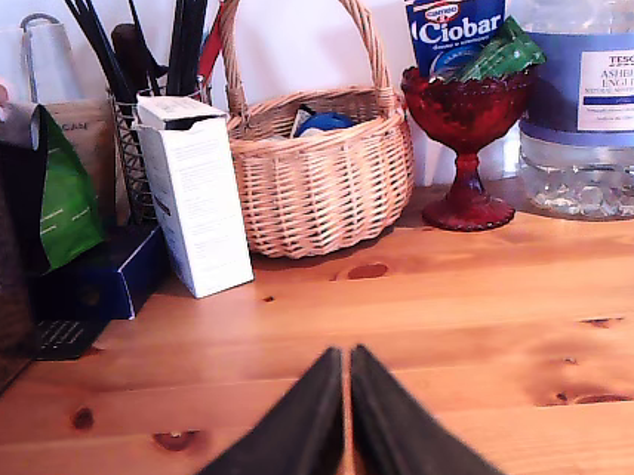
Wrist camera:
- What is the true 3D distance from the surface at (298, 151) to the surface at (11, 55)?
- Around 14.2 in.
- Using depth, how far is the surface at (505, 116) from the surface at (365, 224)?
- Looks like 6.5 in.
- Give the depth of the surface at (11, 55) relative to the camera.
- 28.1 in from the camera.
- I'd like to know which is nearer the camera: the surface at (274, 392) or the surface at (365, 224).
- The surface at (274, 392) is closer to the camera.
- quick q: the surface at (505, 116) farther from cam than the surface at (25, 278)?
- Yes.
